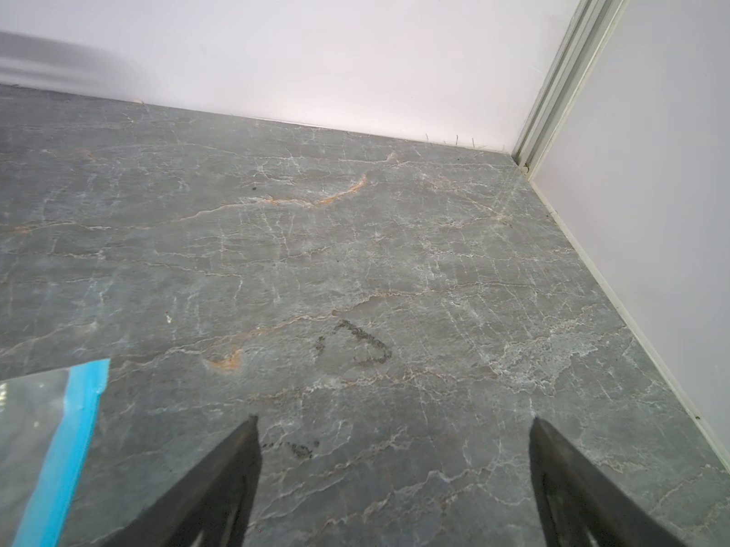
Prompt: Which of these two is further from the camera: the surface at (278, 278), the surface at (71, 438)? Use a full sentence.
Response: Comparing the surface at (278, 278) with the surface at (71, 438), the object at greater depth is the surface at (278, 278).

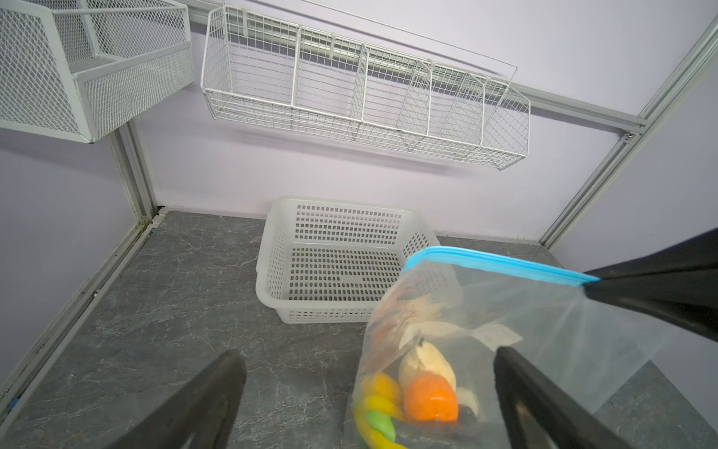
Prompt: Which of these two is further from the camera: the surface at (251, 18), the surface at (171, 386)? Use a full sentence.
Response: Comparing the surface at (251, 18) with the surface at (171, 386), the object at greater depth is the surface at (251, 18).

